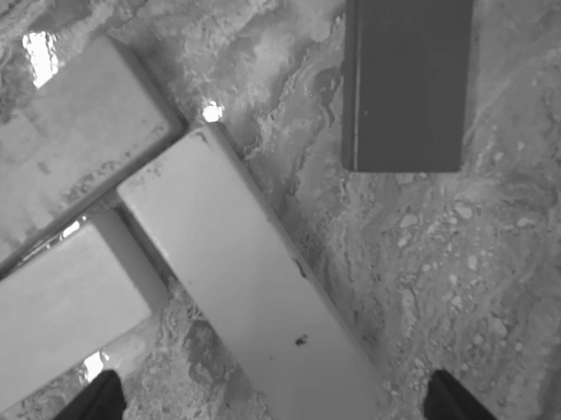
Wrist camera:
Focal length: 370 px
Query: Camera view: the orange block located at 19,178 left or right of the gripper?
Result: left
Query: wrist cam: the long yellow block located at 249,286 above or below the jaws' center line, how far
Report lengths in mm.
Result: 18 up
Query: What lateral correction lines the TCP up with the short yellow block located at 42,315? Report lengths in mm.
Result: 63 to the left
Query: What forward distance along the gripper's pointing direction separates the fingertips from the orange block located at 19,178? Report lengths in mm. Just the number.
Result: 25
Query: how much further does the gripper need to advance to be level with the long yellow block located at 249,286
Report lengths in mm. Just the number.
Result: 17
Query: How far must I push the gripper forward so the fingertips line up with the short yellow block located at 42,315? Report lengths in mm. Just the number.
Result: 13
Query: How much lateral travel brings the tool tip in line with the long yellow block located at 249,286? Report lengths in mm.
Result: 6 to the left
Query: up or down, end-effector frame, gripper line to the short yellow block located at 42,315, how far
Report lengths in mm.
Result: 11 up
